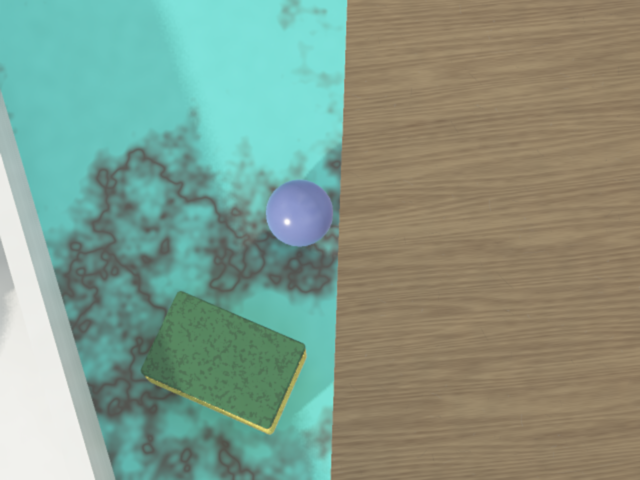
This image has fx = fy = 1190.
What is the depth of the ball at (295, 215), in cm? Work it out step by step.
Real size ≈ 4.2 cm
Edge pixels: (276, 236), (322, 189)
Size in the image = √((322 − 276)² + (236 − 189)²) = 66 px
Distance = focal length × real size / size in the image = 1190 × 4.2 / 66 = 75.7 cm
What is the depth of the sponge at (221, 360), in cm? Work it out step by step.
Real size ≈ 8.9 cm
Edge pixels: (158, 332), (291, 391)
Size in the image = √((291 − 158)² + (391 − 332)²) = 145 px
Distance = focal length × real size / size in the image = 1190 × 8.9 / 145 = 73.0 cm
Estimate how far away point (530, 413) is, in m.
1.560
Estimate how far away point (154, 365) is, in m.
0.718
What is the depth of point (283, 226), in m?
0.744
